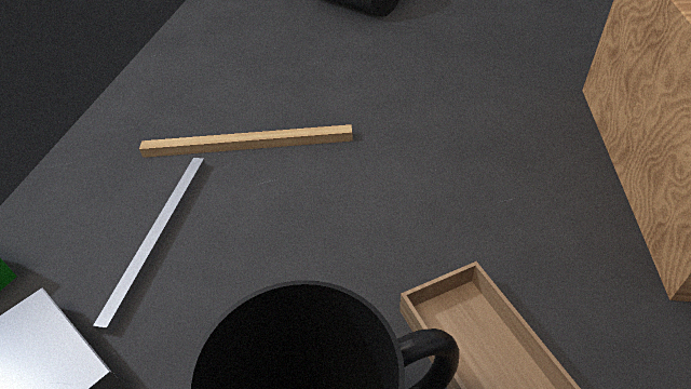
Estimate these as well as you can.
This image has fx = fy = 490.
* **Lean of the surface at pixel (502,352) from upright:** 90°
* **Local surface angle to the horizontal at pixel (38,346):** 0°
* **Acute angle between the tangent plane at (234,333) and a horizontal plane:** 90°
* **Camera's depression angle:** 45°
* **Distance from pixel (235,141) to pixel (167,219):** 9 cm
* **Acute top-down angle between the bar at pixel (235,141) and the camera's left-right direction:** 4°
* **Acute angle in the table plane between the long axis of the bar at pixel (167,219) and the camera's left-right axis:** 80°
